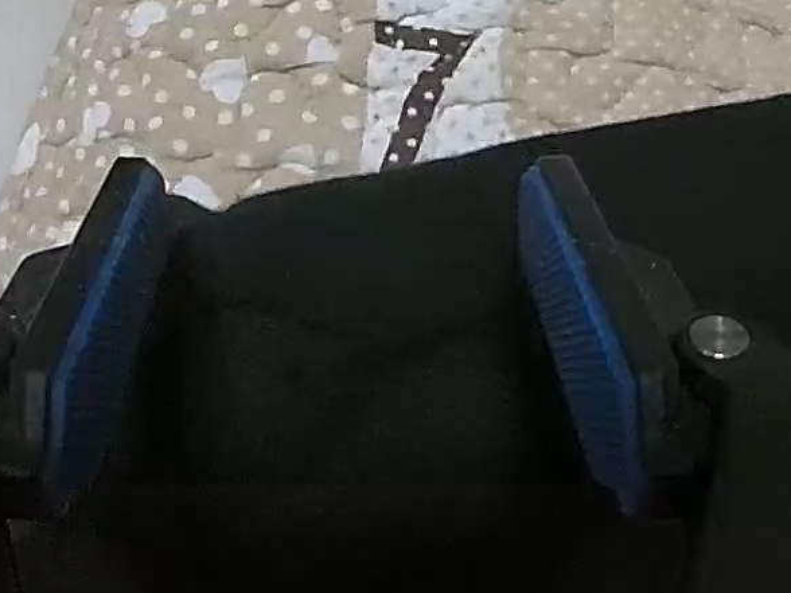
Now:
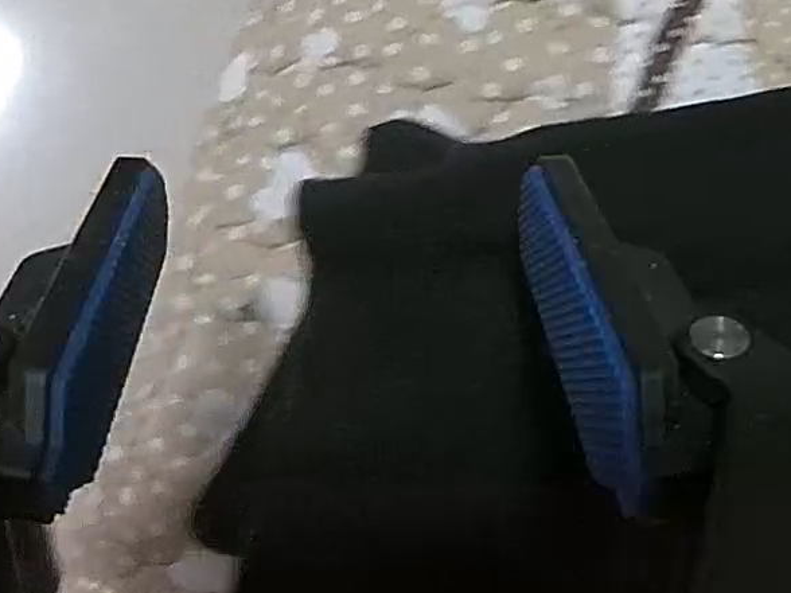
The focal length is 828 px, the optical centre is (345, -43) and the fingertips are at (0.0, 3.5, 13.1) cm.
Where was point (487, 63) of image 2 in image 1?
[241, 135]
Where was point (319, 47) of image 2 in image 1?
[95, 120]
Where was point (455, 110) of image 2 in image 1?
[211, 181]
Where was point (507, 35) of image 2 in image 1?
[260, 106]
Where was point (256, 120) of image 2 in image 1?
[42, 191]
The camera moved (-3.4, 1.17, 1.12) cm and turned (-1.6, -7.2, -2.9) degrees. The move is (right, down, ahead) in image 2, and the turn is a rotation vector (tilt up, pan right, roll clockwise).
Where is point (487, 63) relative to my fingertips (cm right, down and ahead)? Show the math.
Match in image 1: (241, 135)
Lens distortion: small
With the camera's turn undone = (241, 135) rotated by (1.6, 7.2, 2.9) degrees = (338, 107)
Parallax in x = 338 - 487 = -149 px
Pixels from centre = 338 - 345 = -7 px
Depth = (focal length * move right - pixels from centre * move ahead) / parallax = (828 * (-3.4) - (-7) * 1.12) / (-149) = (-2815.2 - (-7.84)) / (-149) = -2807.36 / (-149) = 18.8 cm
Right of the camera = (x - centre x) * depth / focal length = (487 - 345) * 18.8 / 828 = 3.2 cm
Down from the camera = (y - centre y) * depth / focal length = (63 - (-43)) * 18.8 / 828 = 2.4 cm
Offset = (right, down, depth) - fingertips = (3.2, 2.4, 18.8) - (0.0, 3.5, 13.1) = (3.2, -1.1, 5.7) cm
Between the fingers? no
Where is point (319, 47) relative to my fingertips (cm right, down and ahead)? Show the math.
Match in image 1: (95, 120)
Lens distortion: too large to triangulate
Depth ≈ 20.2 cm
Right of the camera = (x - centre x) * depth / focal length = (319 - 345) * 20.2 / 828 = -0.6 cm
Down from the camera = (y - centre y) * depth / focal length = (47 - (-43)) * 20.2 / 828 = 2.2 cm
Offset = (right, down, depth) - fingertips = (-0.6, 2.2, 20.2) - (0.0, 3.5, 13.1) = (-0.6, -1.3, 7.1) cm
Between the fingers? no
